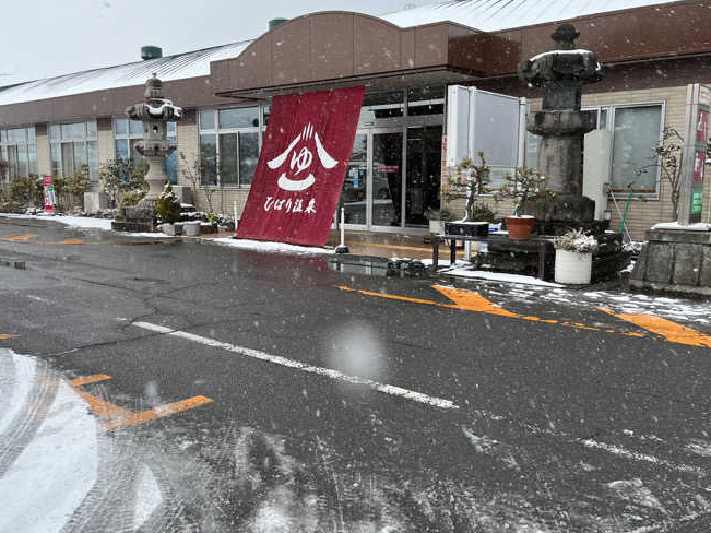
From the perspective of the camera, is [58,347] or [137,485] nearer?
[137,485]

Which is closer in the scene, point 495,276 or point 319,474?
point 319,474

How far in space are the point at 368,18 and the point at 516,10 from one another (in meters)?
4.38

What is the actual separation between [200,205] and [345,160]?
8096 mm

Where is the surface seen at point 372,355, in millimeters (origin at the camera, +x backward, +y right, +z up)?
(-5577, 149, -767)

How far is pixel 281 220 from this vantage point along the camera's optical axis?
48.5 ft

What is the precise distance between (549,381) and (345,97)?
10773 mm

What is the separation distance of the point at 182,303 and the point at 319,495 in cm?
500

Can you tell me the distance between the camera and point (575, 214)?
389 inches

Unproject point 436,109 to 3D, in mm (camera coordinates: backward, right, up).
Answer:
(-15081, 1887, 3670)

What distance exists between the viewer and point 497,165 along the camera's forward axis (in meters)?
12.2

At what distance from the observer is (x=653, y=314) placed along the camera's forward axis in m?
7.34

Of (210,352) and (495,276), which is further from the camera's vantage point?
(495,276)

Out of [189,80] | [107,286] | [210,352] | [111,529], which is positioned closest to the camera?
[111,529]

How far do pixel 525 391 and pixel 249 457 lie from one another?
2133 millimetres

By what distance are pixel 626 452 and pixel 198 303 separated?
5.34 meters

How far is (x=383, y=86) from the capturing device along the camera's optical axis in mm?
15183

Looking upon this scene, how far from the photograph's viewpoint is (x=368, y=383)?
4.80 m

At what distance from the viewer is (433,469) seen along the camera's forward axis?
3442mm

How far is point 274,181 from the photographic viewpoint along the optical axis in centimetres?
1537

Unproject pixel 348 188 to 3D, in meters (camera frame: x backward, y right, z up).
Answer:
(-17.15, -0.18, 2.09)

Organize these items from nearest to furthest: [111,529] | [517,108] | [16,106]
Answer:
[111,529]
[517,108]
[16,106]

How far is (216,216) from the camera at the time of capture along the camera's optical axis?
1773cm
